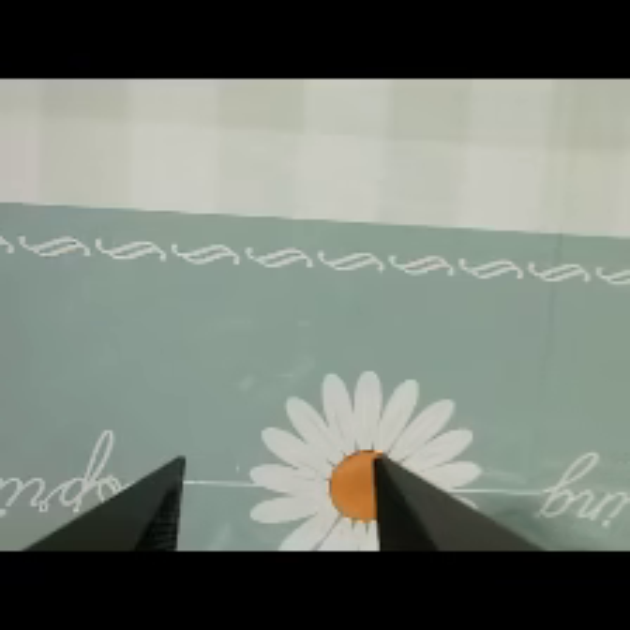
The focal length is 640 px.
Seen from the camera, pixel (487, 372) lies at a depth of 334 millimetres.
From where the picture was taken, pixel (524, 125) is about 316 millimetres away.
The distance between the lens and pixel (361, 361) is 328 millimetres.
